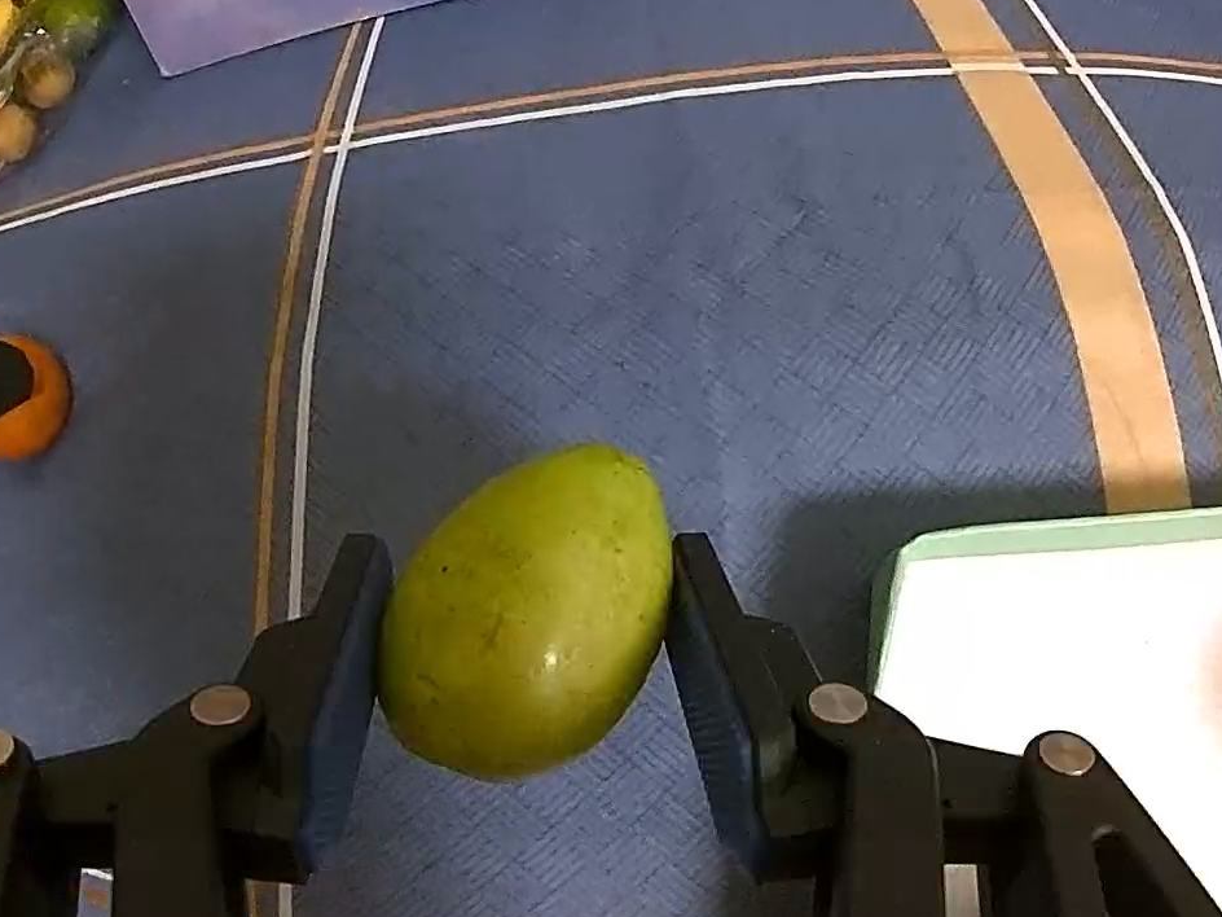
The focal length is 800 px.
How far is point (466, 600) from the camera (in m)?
0.096
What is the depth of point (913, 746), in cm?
6.6
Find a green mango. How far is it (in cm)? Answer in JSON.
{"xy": [527, 608], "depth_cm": 9.5}
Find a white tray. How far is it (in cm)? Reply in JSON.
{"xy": [1107, 626], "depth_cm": 12.8}
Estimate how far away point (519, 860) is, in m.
0.141
